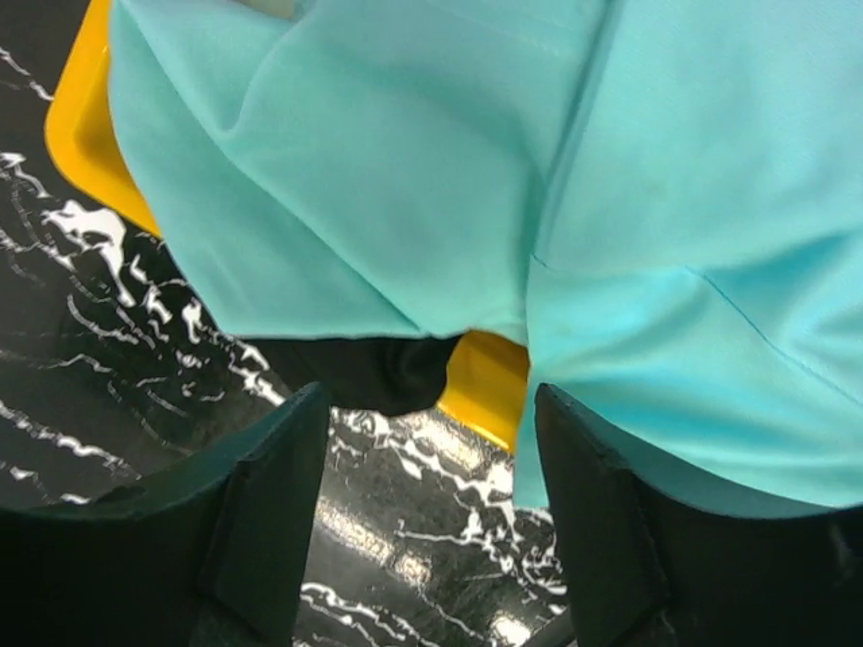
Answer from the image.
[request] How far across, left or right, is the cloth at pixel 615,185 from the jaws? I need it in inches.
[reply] 2.0 in right
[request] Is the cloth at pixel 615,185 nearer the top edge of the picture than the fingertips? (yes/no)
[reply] Yes
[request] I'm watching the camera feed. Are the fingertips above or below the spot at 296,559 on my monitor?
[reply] Above
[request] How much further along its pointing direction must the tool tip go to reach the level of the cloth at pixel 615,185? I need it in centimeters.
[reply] Roughly 4.2 cm
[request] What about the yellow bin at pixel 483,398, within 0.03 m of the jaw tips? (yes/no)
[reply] No
